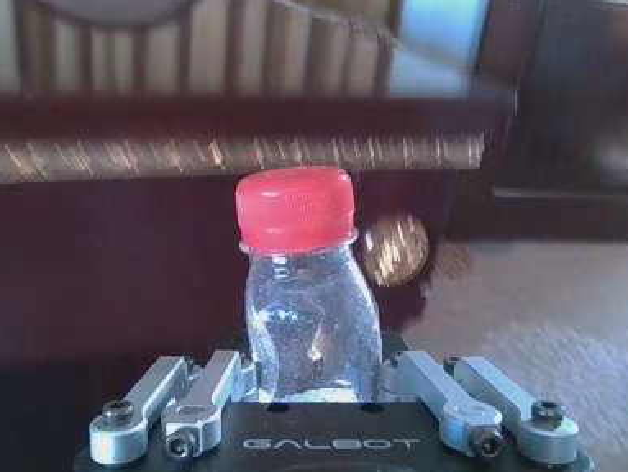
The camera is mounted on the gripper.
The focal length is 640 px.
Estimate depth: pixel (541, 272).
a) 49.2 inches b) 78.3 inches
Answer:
b
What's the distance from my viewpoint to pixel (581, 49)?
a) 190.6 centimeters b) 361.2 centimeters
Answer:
a
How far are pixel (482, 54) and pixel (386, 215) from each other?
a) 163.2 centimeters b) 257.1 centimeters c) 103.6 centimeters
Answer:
a
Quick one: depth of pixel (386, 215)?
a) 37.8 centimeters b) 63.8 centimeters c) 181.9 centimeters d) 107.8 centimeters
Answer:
a
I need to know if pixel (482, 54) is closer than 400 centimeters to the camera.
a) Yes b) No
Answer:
a
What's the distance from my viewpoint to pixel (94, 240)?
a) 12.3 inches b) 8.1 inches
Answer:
a
